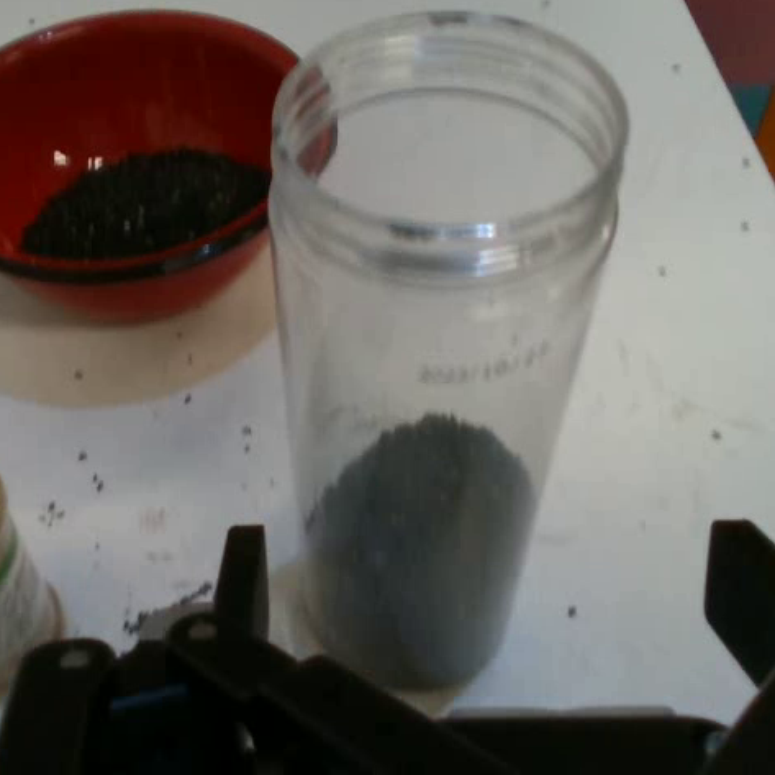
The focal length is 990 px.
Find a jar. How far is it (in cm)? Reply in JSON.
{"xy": [438, 348], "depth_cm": 17.7}
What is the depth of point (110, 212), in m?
0.378
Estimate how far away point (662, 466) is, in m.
0.336
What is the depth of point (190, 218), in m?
0.368
